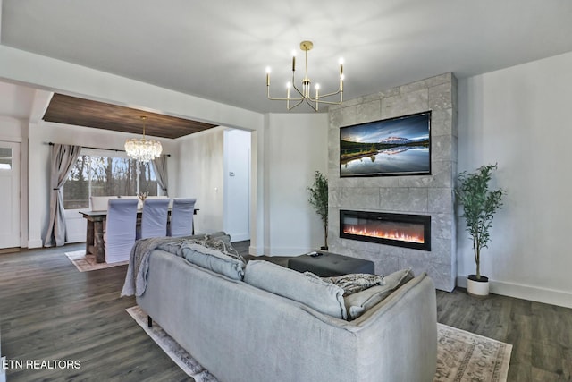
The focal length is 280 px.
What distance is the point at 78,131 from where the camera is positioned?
6527mm

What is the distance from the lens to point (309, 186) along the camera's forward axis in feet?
17.1

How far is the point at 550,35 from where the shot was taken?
2.61 meters

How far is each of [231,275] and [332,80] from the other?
2939mm

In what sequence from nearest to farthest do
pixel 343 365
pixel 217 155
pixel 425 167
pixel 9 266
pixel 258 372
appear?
pixel 343 365, pixel 258 372, pixel 425 167, pixel 9 266, pixel 217 155

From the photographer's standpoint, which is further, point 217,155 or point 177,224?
point 217,155

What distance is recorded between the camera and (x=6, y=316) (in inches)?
108

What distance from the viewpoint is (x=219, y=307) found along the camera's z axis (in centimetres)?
164

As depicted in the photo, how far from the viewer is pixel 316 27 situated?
2.44m

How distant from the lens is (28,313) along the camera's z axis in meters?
2.81

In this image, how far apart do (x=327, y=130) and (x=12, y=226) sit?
677cm

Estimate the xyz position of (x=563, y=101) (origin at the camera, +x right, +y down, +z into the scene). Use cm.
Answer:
(300, -97, 301)

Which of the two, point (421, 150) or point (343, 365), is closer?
point (343, 365)

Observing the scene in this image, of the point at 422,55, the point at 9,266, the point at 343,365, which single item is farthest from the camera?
the point at 9,266

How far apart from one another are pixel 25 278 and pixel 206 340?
3.79 metres

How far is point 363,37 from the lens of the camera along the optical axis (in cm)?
259

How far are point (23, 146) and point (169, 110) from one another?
436cm

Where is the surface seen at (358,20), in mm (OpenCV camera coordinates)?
(608, -1426, 2324)

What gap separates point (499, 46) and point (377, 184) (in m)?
2.03

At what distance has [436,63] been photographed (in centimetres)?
315

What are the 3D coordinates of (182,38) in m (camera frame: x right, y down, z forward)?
(-0.98, -1.44, 2.63)

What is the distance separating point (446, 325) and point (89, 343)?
3.12 m

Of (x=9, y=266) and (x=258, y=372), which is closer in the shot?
(x=258, y=372)
